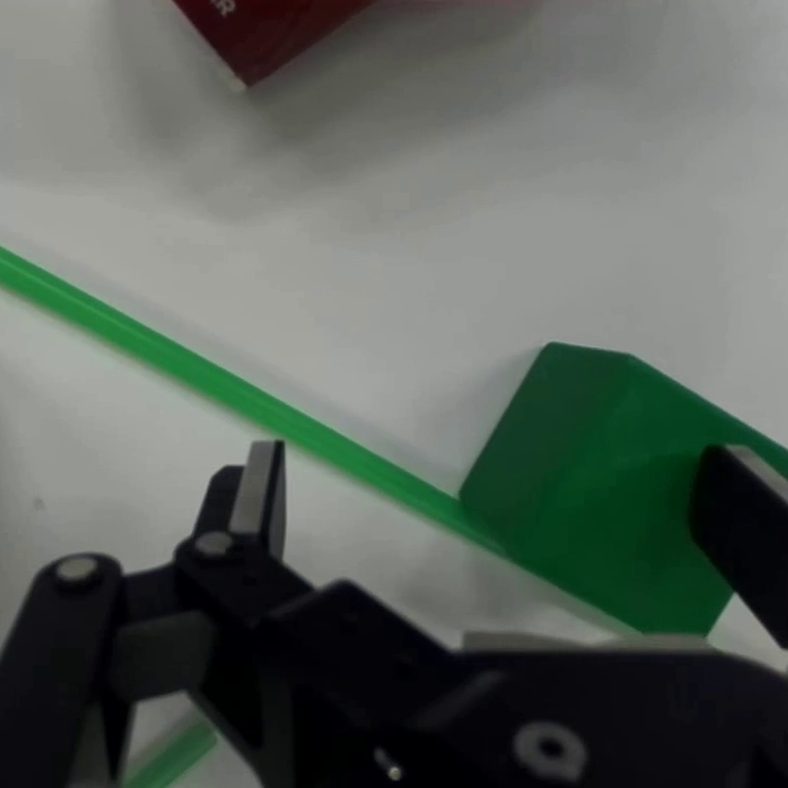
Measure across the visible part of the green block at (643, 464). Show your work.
Physical size ~ 5.0 cm
Edge pixels: (567, 591), (688, 389)
Size in pixels = sqrt((688 - 567)**2 + (591 - 389)**2) = 235 px
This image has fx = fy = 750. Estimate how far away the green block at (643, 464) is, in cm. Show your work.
Distance from the camera = focal length * physical size / size in pixels = 750 * 5.0 / 235 = 16.0 cm
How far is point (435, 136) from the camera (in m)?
0.195
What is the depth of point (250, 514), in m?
0.128
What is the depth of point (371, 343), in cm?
20.1
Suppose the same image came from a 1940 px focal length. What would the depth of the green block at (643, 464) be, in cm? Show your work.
Distance from the camera = focal length * physical size / size in pixels = 1940 * 5.0 / 235 = 41.3 cm
